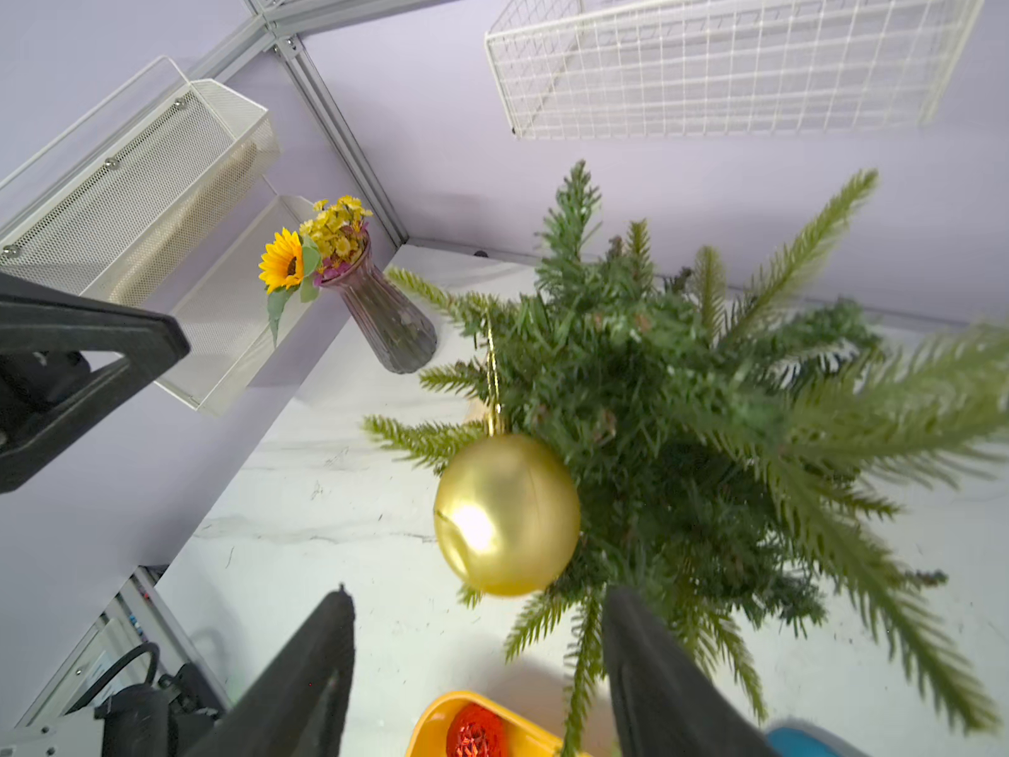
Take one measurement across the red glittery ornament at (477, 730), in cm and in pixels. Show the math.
Real size ≈ 5.3 cm
Edge pixels: (449, 730), (504, 730)
Size in pixels = 504 - 449 = 55 px
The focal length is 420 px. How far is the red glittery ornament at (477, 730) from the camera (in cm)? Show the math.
Distance = focal length · real size / size in pixels = 420 · 5.3 / 55 = 40.5 cm
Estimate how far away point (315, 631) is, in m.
0.08
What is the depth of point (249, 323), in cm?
64.4
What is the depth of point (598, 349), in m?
0.17
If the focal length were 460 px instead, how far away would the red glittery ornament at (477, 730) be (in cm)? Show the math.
Distance = focal length · real size / size in pixels = 460 · 5.3 / 55 = 44.3 cm
